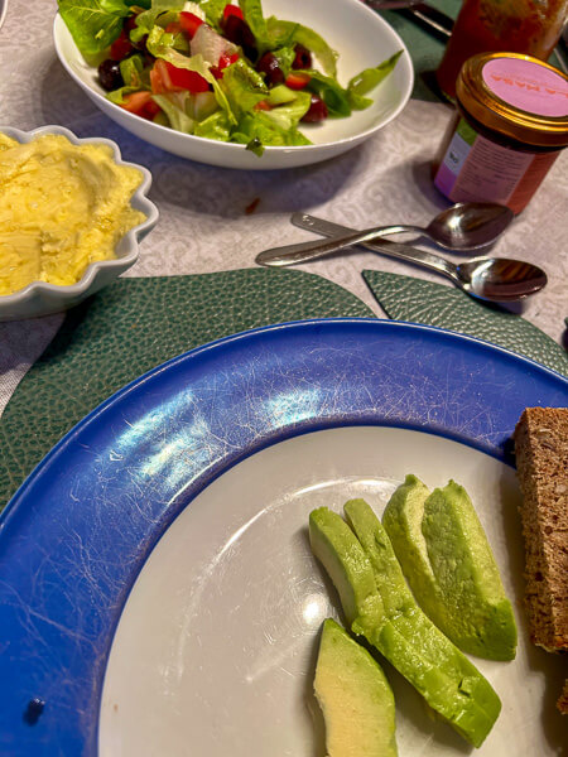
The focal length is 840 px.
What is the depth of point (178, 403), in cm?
28.7
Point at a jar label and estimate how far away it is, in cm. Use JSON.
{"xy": [490, 170], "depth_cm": 35.5}
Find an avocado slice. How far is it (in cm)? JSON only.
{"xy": [400, 618], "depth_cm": 26.3}
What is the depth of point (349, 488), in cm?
29.4
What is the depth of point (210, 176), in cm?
37.1
